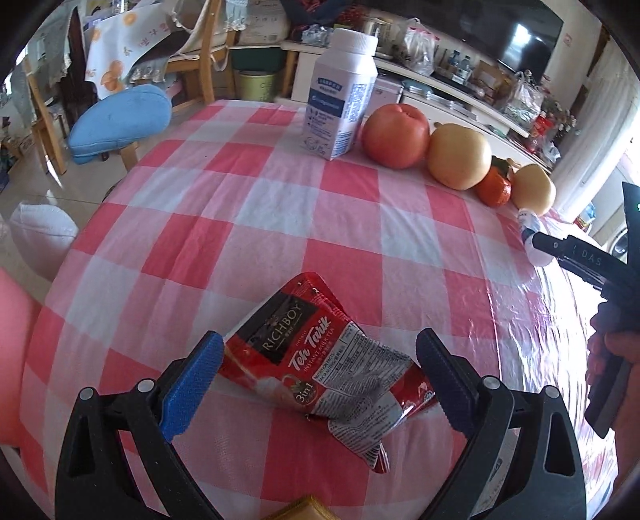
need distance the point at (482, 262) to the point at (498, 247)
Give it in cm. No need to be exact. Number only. 5
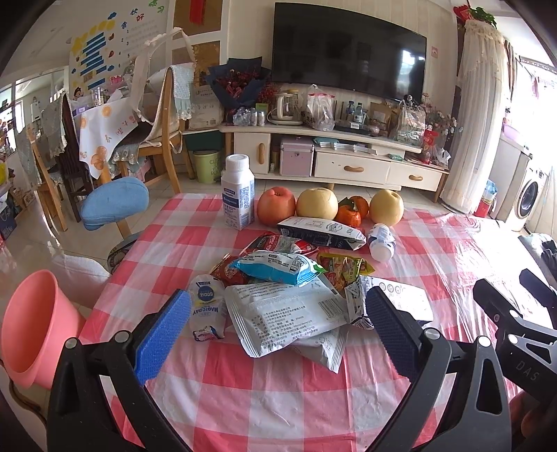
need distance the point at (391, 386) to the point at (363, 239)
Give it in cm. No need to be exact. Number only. 21
